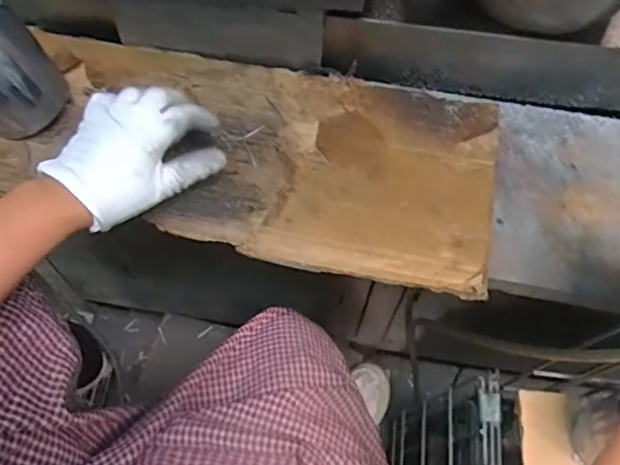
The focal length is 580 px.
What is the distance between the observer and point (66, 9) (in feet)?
1.95

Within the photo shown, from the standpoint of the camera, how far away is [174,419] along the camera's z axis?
0.53 meters

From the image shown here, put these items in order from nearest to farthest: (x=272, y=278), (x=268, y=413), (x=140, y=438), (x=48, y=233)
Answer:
1. (x=48, y=233)
2. (x=140, y=438)
3. (x=268, y=413)
4. (x=272, y=278)

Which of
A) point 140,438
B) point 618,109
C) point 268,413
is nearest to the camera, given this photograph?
point 140,438

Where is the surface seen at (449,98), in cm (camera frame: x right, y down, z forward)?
(13.7, -13.2, 57.9)

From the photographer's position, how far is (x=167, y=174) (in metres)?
0.47

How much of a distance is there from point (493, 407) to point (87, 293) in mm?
779

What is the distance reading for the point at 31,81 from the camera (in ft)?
1.68

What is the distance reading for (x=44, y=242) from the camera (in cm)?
42.0

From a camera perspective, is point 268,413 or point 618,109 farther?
point 618,109

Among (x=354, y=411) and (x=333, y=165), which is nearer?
(x=333, y=165)

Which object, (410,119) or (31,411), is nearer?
(31,411)

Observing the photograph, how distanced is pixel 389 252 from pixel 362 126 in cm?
13.9

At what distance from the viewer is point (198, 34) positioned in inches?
23.19

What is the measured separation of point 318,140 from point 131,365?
0.88m

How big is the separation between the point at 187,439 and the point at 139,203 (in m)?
0.22

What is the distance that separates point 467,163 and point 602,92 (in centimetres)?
17.6

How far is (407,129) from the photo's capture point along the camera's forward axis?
1.836 feet

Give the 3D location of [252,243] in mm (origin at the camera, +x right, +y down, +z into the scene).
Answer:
(-50, 9, 495)

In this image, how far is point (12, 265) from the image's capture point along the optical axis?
0.41m

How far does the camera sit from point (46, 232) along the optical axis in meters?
0.42

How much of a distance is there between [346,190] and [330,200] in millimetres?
18

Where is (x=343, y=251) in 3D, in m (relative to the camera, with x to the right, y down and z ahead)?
(0.028, 0.016, 0.485)
